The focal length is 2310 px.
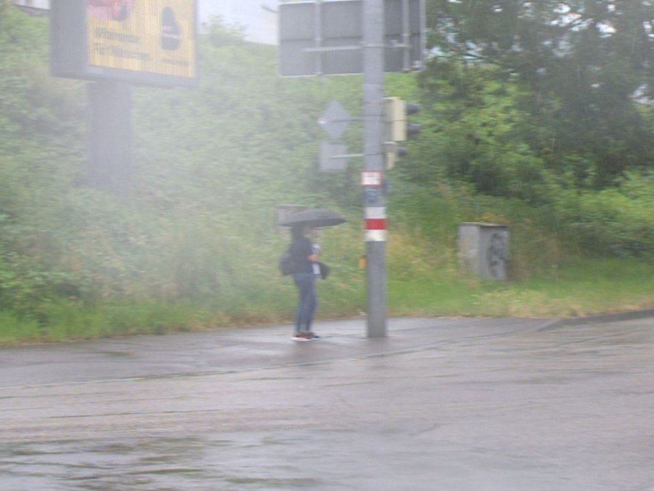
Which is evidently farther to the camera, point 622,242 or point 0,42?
point 622,242

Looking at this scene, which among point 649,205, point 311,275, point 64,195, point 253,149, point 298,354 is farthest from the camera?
point 649,205

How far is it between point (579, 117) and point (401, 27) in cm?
1882

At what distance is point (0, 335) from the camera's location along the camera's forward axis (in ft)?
94.5

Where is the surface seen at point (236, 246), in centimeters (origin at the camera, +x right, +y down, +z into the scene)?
(-132, 1, 3376)

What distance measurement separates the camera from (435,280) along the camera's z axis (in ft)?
129

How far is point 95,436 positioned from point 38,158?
20.2m

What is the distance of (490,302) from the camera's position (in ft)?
117

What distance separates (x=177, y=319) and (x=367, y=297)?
528 cm

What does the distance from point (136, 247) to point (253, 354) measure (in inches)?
224

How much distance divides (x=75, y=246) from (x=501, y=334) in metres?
5.93

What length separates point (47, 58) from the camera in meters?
42.2

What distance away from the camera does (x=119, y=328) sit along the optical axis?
29.9 metres

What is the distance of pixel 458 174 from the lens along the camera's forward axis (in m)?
53.6

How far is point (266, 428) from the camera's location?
1612 cm

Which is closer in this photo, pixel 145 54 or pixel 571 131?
pixel 145 54

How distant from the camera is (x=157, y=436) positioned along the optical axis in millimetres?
15541

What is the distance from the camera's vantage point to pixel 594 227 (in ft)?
166

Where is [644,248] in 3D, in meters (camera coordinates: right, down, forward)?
(7.09, 0.07, 51.44)

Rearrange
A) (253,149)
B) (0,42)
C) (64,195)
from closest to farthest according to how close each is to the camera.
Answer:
(64,195)
(0,42)
(253,149)

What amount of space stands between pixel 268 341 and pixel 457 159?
85.5 feet

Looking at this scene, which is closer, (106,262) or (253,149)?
(106,262)

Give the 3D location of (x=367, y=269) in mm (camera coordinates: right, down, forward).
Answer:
(628, 380, 36433)
